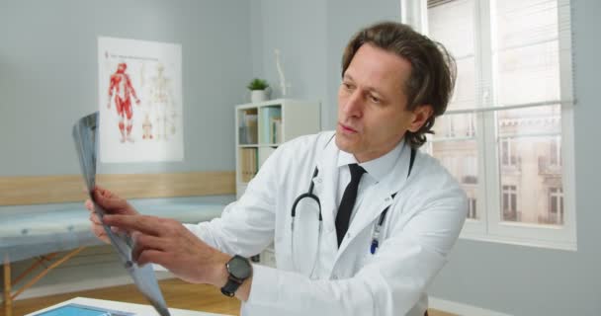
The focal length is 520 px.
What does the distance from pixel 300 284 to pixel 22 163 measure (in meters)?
3.59

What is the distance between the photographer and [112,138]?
431 cm

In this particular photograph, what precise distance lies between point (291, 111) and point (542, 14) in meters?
1.98

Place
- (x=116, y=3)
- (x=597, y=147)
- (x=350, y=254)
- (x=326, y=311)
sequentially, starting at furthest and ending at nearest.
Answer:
(x=116, y=3) > (x=597, y=147) > (x=350, y=254) > (x=326, y=311)

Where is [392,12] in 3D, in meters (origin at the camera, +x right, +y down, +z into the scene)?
(0.67, -1.05, 3.78)

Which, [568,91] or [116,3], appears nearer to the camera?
[568,91]

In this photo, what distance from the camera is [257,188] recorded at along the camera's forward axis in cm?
154

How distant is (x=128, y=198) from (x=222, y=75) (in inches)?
56.5

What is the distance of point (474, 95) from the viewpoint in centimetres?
345

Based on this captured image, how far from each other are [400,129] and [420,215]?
0.27 metres

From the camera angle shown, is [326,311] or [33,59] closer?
[326,311]

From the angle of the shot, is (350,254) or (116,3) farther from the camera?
(116,3)

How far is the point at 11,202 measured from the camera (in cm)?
386

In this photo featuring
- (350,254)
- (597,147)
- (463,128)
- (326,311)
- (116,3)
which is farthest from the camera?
(116,3)

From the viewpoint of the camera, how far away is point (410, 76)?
1334 mm

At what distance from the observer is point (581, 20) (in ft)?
9.17

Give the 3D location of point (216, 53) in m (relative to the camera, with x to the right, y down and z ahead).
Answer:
(-0.78, -0.97, 4.88)

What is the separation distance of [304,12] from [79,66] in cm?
191

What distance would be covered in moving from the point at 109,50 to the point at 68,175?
1.06m

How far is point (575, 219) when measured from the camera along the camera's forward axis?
2.86m

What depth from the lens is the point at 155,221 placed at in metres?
0.85

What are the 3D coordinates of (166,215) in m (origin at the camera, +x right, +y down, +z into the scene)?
(-0.96, 0.41, 3.75)

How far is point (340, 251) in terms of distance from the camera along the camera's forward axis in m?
1.33
